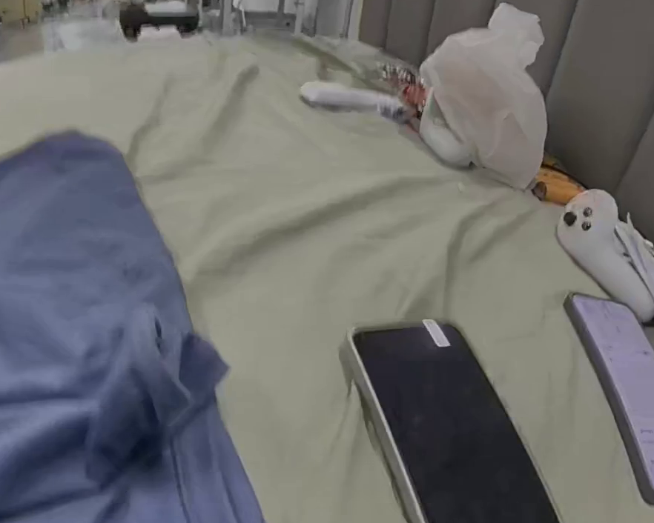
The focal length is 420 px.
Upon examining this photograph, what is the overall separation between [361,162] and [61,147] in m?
0.276

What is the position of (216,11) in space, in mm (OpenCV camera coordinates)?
(-992, -2631, 3838)

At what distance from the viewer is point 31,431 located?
126 millimetres

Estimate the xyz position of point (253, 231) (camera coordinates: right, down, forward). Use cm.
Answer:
(-4.7, -2.0, 27.6)

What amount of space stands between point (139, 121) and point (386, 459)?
40.6cm

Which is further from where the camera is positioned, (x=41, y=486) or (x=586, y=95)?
(x=586, y=95)

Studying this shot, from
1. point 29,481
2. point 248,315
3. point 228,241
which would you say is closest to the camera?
point 29,481

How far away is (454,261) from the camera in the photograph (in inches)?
11.77

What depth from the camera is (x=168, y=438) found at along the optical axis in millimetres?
149

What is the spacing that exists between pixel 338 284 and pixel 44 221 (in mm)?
205

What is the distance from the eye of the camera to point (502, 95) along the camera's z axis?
0.404m

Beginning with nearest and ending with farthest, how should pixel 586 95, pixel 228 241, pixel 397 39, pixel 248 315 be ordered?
pixel 248 315 < pixel 228 241 < pixel 586 95 < pixel 397 39

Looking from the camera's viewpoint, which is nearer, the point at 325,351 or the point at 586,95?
the point at 325,351

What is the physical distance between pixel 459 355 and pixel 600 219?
24.0 centimetres

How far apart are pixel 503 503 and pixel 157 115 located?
46.1 cm

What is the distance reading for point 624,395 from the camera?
0.743 feet

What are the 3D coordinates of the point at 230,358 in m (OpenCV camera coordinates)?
(-0.046, 0.046, 0.193)

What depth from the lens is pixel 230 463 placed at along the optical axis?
0.151 meters

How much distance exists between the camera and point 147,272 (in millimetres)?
223

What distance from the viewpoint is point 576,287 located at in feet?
1.059

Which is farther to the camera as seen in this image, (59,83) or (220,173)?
(59,83)

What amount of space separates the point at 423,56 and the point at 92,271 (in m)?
0.795

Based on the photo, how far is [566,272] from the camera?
33.5 centimetres
